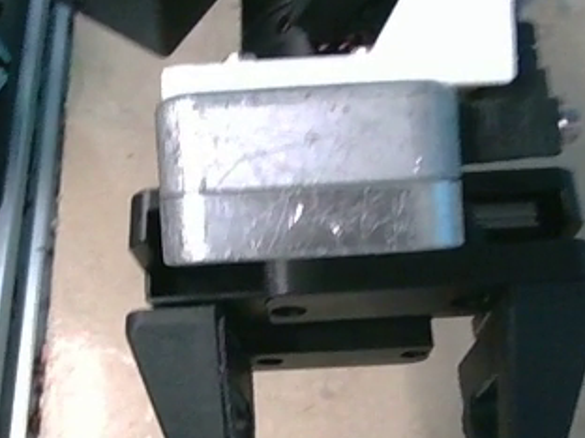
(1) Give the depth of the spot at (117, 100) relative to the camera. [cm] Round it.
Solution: I'd say 45 cm.
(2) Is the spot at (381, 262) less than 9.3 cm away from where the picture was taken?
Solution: no
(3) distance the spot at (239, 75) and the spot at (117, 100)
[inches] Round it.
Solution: approx 15 in
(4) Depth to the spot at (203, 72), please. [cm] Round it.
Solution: Looks like 10 cm.
